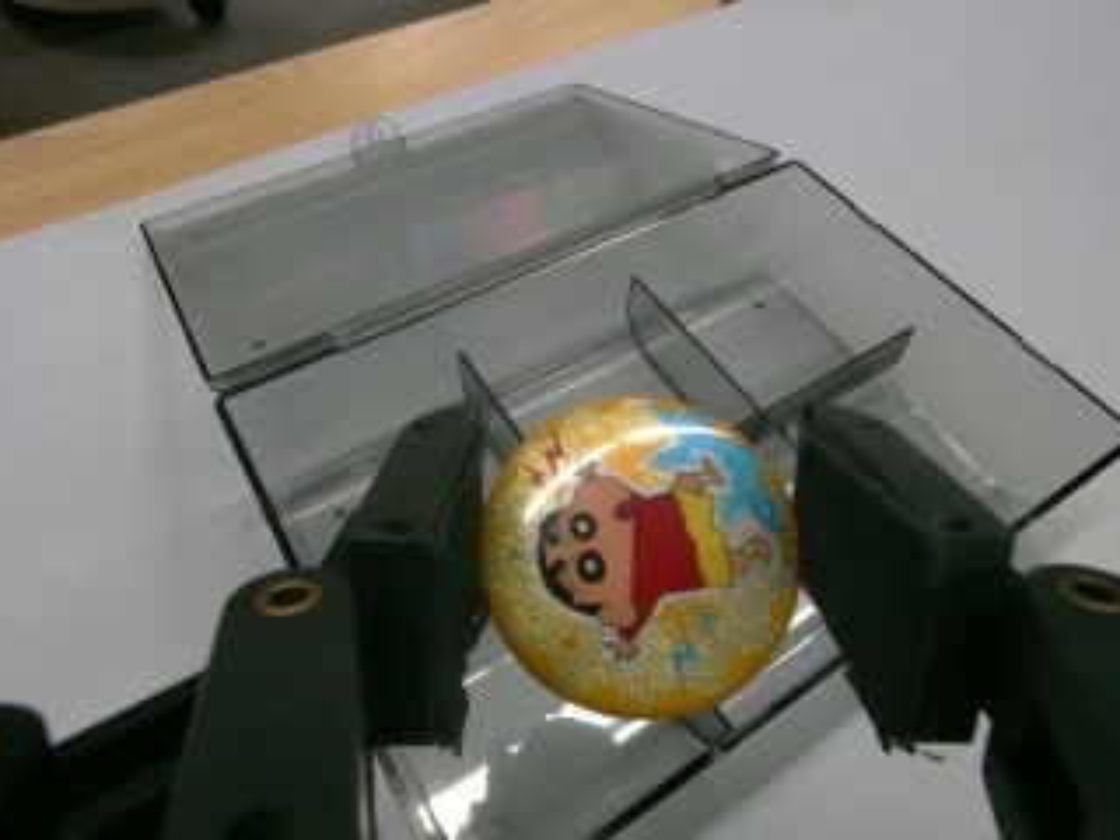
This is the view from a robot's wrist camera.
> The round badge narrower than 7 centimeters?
Yes.
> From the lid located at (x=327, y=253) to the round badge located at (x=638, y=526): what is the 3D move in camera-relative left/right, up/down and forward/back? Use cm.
Right: 9.0 centimeters, then down: 7.0 centimeters, then back: 17.7 centimeters.
